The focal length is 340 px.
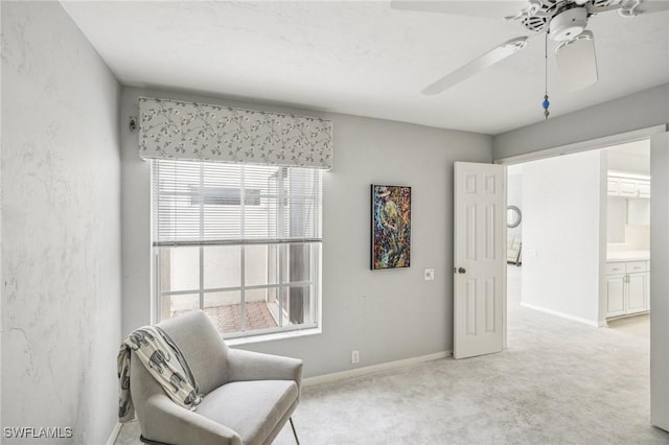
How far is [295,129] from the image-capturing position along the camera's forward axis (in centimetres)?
290

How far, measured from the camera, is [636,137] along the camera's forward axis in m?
2.62

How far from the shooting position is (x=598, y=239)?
4684 mm

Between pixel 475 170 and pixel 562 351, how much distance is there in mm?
2253

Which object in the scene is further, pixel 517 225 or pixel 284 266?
pixel 517 225

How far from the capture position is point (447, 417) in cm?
253

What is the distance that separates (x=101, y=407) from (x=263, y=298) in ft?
4.38

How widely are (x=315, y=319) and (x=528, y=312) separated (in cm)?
393

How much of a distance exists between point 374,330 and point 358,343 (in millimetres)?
209

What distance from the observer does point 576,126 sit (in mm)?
3043

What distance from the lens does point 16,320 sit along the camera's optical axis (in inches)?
46.6

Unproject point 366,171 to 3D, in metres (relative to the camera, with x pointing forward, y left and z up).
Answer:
(3.26, -0.31, 0.49)

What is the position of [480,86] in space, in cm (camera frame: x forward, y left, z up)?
(252, -108, 101)

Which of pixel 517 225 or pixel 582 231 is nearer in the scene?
pixel 582 231

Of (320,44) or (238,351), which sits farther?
(238,351)

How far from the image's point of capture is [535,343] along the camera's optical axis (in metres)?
4.04

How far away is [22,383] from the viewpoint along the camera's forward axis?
1.21 meters

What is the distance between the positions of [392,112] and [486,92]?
81 centimetres

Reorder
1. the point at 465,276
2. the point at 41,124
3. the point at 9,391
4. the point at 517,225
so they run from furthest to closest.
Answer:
1. the point at 517,225
2. the point at 465,276
3. the point at 41,124
4. the point at 9,391

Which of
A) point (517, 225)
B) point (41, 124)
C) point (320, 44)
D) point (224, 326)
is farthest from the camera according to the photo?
point (517, 225)

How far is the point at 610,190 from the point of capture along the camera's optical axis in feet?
17.0

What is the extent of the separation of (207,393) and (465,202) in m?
2.97

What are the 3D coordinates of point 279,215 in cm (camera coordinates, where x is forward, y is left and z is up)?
(301, 49, 6)
